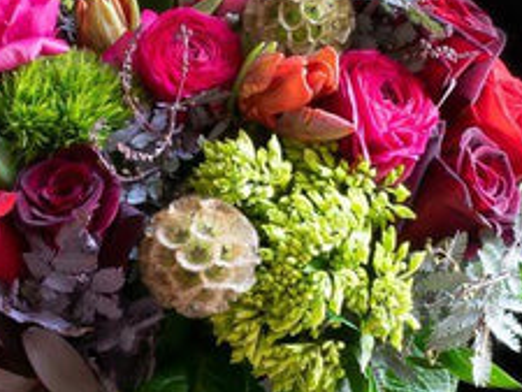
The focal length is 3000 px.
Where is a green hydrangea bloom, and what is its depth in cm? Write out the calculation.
Location: (312, 260)
Opposite edges: (286, 142), (337, 386)
Size in pixels = √((337 - 286)² + (386 - 142)²) = 249 px
Real size ≈ 11.0 cm
Depth = focal length · real size / size in pixels = 3000 · 11.0 / 249 = 132.5 cm
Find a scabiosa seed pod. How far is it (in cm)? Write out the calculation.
Location: (198, 256)
Opposite edges: (158, 302), (240, 212)
Size in pixels = √((240 - 158)² + (302 - 212)²) = 122 px
Real size ≈ 5.3 cm
Depth = focal length · real size / size in pixels = 3000 · 5.3 / 122 = 130.3 cm
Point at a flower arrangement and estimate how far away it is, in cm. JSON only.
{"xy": [138, 205], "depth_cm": 134.7}
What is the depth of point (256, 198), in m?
1.321
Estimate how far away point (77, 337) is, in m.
1.364
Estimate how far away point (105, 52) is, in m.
1.384
